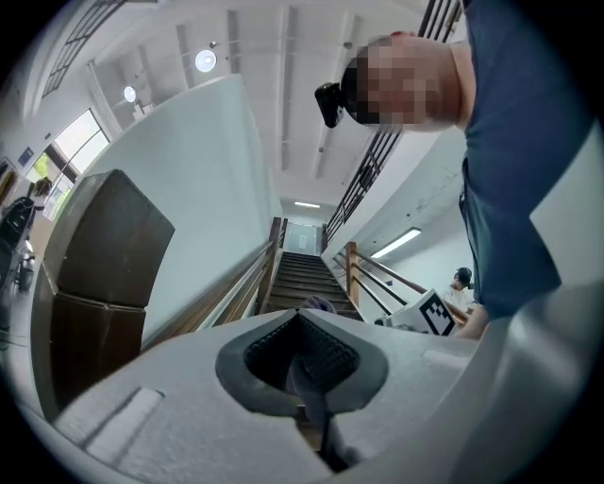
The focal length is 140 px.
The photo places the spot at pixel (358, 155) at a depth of 16.2 feet.
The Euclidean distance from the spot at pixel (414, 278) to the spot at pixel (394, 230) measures 3.5 feet.
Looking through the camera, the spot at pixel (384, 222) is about 7.1 feet away.
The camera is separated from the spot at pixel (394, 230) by 8.1 feet.
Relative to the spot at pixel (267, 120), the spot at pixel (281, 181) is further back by 6.9 feet.
